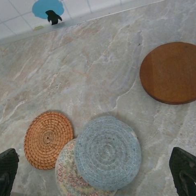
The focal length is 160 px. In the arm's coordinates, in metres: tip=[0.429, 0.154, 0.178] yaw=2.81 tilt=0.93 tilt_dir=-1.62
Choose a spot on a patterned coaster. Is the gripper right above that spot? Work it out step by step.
Patterned coaster: pixel (66, 175)
Spot straight below the gripper: (131, 164)
Error right in the image: about -0.106 m
Error up in the image: about -0.015 m
Image right, in the arm's axes = (cos(yaw), sin(yaw)) = (cos(2.81), sin(2.81)) = (-0.946, 0.326)
Image up, in the arm's axes = (-sin(yaw), cos(yaw)) = (-0.326, -0.946)
Move = error right * image right + error up * image up = -0.106 * (-0.946, 0.326) + (-0.015) * (-0.326, -0.946) = (0.105, -0.020) m
Target = tip + move = (0.429, 0.154) + (0.105, -0.020) = (0.534, 0.134) m
Distance to move = sqrt(0.105^2 + (-0.020)^2) = 0.107 m
Lined up (within 0.02 m)? 0.107 >= 0.02, so no
